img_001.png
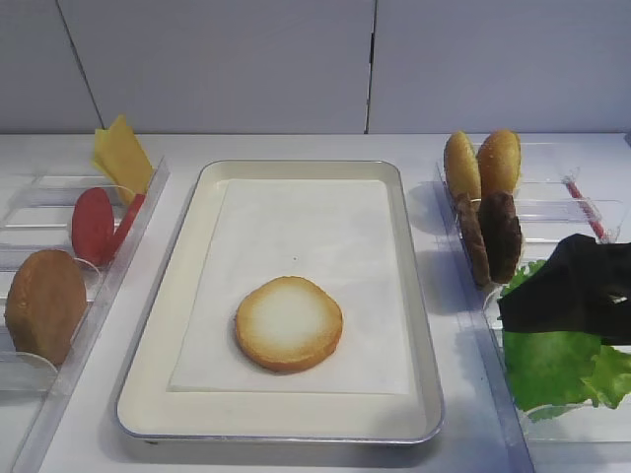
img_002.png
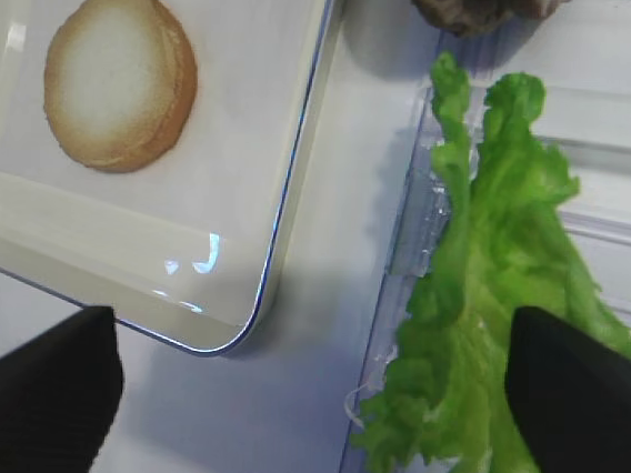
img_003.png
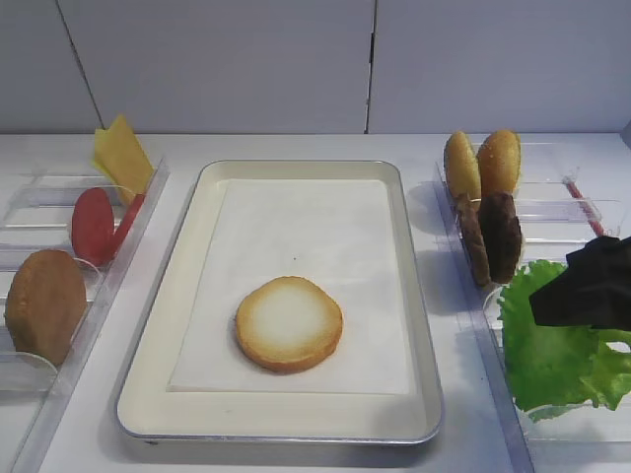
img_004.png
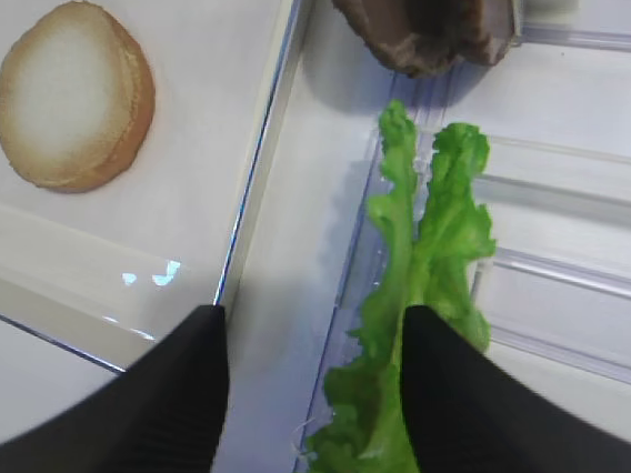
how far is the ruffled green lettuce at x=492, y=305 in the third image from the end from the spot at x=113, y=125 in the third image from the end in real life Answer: About 9 in.
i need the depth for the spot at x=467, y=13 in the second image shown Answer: It's about 7 in away.
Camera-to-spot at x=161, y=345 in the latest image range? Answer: Around 4 in.
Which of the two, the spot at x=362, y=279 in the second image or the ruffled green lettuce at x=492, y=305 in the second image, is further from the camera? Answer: The spot at x=362, y=279 in the second image, by depth.
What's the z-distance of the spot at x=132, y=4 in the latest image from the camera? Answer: Its depth is about 11 in.
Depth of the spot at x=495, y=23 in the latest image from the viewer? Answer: Depth: 6 in.
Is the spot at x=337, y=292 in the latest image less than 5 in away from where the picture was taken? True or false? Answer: false
